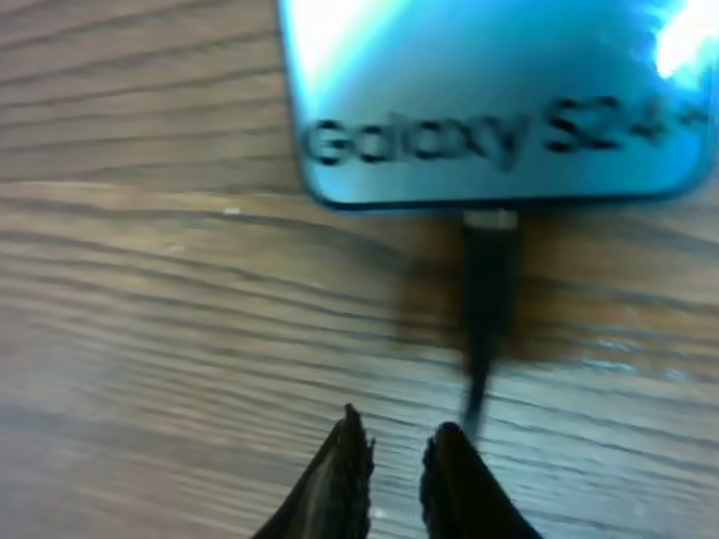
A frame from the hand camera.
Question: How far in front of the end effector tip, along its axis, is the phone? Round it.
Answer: 0.02 meters.

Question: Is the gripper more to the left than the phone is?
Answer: Yes.

